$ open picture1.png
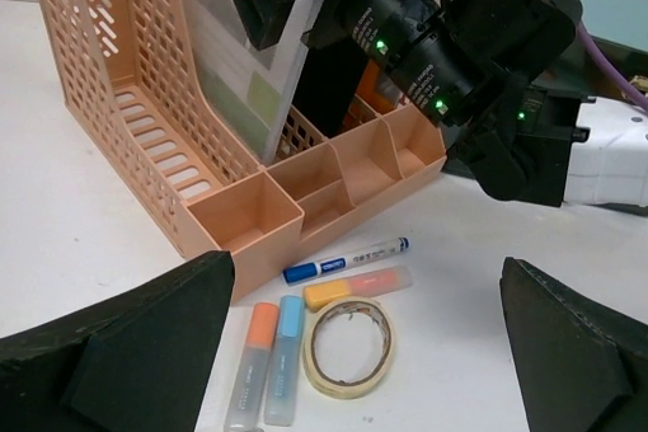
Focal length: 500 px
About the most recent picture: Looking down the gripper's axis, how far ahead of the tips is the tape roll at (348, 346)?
Close to 120 mm.
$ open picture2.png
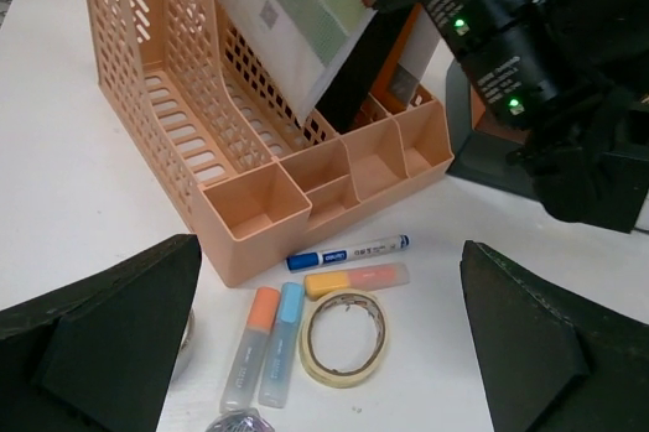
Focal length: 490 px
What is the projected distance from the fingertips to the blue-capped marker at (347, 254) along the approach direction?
203 mm more.
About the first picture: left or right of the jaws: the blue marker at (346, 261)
I'd say left.
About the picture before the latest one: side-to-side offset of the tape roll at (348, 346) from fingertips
28 mm to the left to line up with the tape roll at (348, 346).
